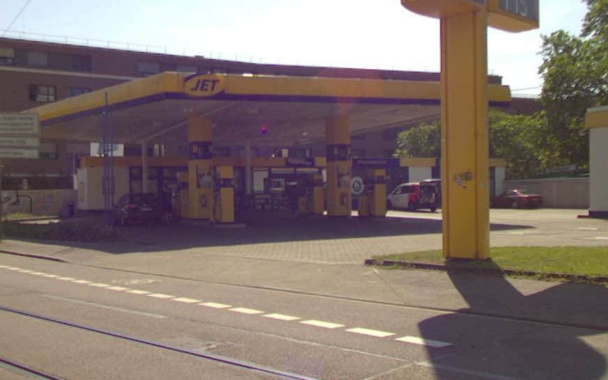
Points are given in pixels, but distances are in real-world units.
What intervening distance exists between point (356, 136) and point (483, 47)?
2821 centimetres

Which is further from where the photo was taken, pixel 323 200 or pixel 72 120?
pixel 323 200

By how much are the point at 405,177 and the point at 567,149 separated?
1688 centimetres

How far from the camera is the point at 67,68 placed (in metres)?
71.7

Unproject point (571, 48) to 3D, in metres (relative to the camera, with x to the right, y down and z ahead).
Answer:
(22.50, -11.63, 61.11)

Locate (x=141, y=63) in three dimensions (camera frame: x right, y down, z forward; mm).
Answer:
(-18229, -13707, 76497)

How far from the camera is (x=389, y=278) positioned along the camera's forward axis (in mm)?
12396

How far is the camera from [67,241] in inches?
926

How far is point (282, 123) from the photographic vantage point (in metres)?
33.6

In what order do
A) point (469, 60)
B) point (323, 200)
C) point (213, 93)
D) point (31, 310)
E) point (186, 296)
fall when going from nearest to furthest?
point (31, 310), point (186, 296), point (469, 60), point (213, 93), point (323, 200)

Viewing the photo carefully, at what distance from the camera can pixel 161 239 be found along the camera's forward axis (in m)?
24.9

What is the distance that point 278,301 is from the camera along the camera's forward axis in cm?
1020

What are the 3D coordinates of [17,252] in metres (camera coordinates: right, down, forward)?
(-9.05, 1.92, 21.18)

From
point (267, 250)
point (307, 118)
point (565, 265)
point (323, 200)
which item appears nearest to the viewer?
point (565, 265)

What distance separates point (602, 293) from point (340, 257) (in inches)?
315

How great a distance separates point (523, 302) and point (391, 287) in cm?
252

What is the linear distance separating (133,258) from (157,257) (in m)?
0.72

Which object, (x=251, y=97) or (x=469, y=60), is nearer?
(x=469, y=60)

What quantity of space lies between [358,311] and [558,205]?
4325 centimetres

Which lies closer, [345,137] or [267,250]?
[267,250]

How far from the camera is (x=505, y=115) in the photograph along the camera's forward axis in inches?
2282

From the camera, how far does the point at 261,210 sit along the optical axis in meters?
45.9

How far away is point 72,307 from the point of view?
9.51 metres
